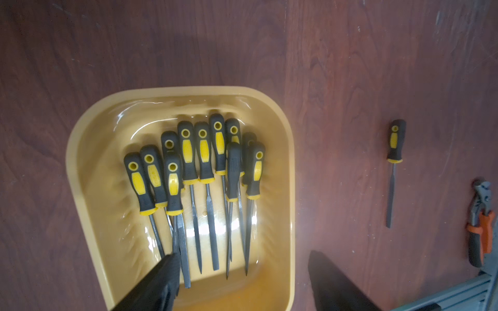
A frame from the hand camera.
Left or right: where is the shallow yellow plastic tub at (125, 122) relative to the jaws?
left
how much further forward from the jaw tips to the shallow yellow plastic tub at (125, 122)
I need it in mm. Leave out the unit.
90
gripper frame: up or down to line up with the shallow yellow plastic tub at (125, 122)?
up
